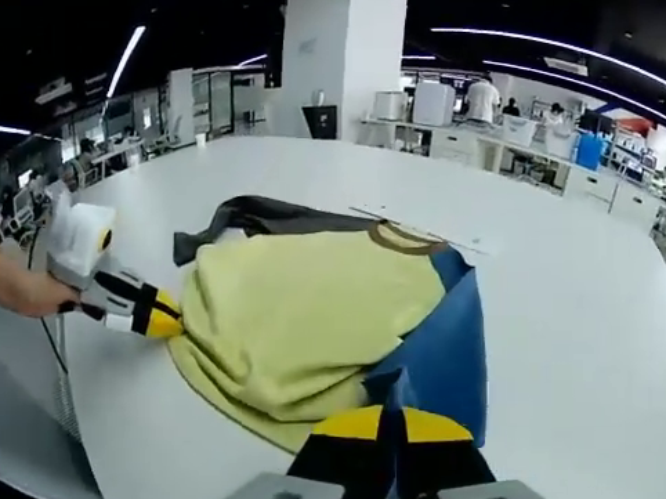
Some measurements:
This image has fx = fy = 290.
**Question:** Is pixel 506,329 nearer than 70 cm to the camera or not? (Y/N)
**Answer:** Y

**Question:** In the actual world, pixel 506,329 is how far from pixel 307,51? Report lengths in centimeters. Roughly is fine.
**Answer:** 314

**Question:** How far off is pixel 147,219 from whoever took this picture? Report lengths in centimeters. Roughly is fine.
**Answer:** 61

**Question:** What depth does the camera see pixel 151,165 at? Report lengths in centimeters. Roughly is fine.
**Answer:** 132

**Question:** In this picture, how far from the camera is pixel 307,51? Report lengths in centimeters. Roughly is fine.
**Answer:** 251

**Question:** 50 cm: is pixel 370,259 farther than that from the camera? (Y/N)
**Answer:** N

